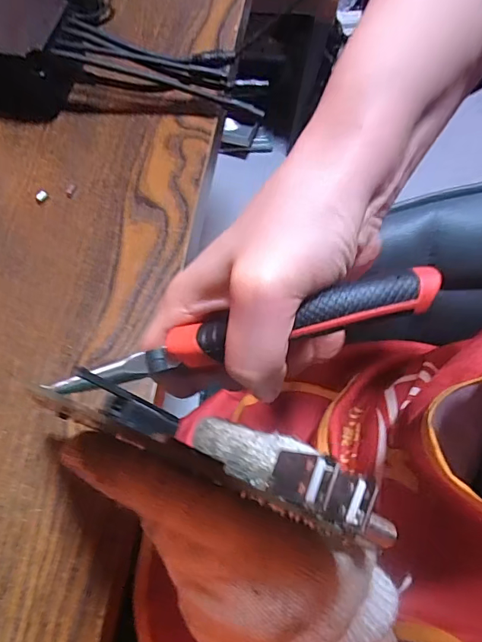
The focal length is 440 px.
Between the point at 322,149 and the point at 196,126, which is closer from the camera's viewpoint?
the point at 322,149

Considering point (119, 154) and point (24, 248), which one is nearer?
point (24, 248)

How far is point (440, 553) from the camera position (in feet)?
0.739

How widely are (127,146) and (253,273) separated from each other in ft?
0.865

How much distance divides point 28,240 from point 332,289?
24.6 cm

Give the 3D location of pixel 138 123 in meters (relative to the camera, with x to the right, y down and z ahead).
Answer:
(-0.086, -0.153, 0.369)

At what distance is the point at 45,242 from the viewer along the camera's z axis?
0.310 metres

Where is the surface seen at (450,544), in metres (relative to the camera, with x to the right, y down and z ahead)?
(0.106, 0.116, 0.224)

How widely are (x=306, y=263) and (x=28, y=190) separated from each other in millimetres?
274

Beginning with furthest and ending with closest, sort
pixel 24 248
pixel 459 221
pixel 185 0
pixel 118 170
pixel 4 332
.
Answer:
pixel 459 221
pixel 185 0
pixel 118 170
pixel 24 248
pixel 4 332

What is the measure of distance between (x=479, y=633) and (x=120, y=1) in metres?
0.532

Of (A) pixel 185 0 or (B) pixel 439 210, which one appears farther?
(B) pixel 439 210

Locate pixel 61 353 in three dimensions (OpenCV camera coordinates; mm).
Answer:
(-119, 22, 273)

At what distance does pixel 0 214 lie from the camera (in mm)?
320

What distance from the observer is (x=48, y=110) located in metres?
0.361

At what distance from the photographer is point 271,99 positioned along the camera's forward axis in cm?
115.0

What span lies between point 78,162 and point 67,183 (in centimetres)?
2.1

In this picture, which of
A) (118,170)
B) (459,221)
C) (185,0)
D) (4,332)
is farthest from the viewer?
(459,221)

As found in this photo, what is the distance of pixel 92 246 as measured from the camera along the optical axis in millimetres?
313

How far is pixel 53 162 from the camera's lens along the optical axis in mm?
345

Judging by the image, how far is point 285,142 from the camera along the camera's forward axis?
50.05 inches

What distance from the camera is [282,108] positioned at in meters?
1.175

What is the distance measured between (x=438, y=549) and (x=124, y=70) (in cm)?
38.2
